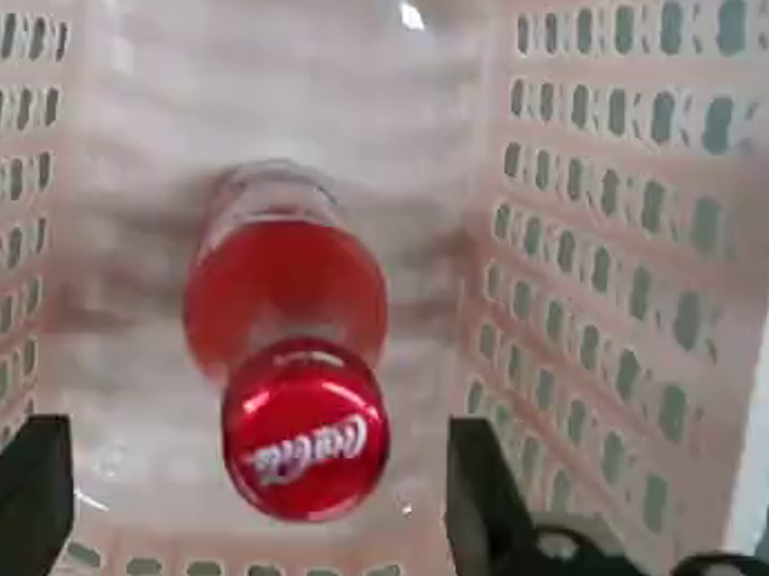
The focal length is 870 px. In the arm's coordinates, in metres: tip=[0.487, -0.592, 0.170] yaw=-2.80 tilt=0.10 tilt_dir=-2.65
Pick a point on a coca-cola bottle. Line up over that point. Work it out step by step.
Coca-cola bottle: at (298, 428)
Where the gripper would land: (262, 447)
Error right in the picture ≈ 0.006 m
Error up in the picture ≈ 0.010 m
Picture right, in the arm's axes = (cos(yaw), sin(yaw)) = (cos(-2.80), sin(-2.80)) = (-0.942, -0.335)
Picture up, in the arm's axes = (-sin(yaw), cos(yaw)) = (0.335, -0.942)
Move = error right · picture right + error up · picture up = 0.006 · (-0.942, -0.335) + 0.010 · (0.335, -0.942) = (-0.002, -0.011) m
New position = tip + move = (0.487, -0.592) + (-0.002, -0.011) = (0.485, -0.603) m
Distance to move = √((-0.002)² + (-0.011)²) = 0.011 m
Lined up before moving (within 0.02 m)? 0.011 < 0.02, so yes
